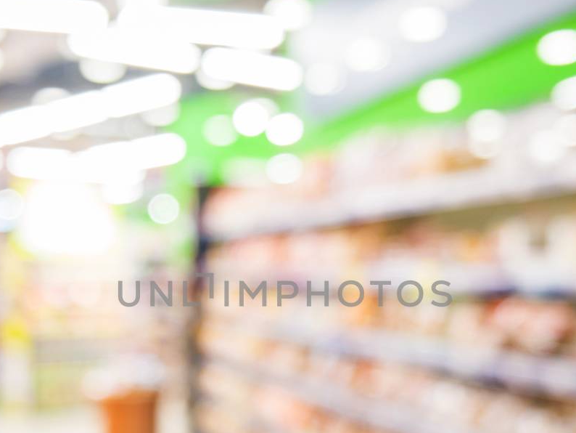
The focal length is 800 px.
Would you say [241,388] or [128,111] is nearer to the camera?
[241,388]

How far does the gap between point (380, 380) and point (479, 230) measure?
2.92 ft

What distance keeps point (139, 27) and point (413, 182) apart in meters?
4.22

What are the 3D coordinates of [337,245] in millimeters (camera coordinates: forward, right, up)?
(4455, 278, -164)

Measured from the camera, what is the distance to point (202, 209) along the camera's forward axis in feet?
20.3

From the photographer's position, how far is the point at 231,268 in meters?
5.64

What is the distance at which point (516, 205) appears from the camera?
12.1 feet

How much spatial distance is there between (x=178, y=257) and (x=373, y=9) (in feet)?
17.4

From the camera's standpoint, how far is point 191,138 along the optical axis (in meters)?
11.1

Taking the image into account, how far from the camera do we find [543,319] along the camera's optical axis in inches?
118

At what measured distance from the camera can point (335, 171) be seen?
4604mm

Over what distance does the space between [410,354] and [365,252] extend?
0.79 metres

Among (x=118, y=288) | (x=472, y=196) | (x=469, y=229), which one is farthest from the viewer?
(x=118, y=288)

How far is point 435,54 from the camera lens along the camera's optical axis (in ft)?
14.4

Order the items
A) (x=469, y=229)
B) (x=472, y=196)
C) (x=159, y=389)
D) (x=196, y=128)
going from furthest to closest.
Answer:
(x=196, y=128) > (x=159, y=389) > (x=469, y=229) > (x=472, y=196)

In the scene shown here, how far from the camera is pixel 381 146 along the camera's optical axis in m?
4.28

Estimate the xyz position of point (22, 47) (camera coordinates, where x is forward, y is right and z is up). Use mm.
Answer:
(9504, -3111, 1956)

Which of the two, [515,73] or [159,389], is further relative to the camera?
[159,389]

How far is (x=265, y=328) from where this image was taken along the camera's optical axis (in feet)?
16.9

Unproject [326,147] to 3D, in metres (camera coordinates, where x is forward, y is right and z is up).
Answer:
(6.69, 0.32, 0.56)

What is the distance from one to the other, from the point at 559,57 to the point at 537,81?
0.69 feet

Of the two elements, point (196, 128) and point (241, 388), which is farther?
point (196, 128)

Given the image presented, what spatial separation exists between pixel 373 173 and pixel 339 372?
3.57 ft
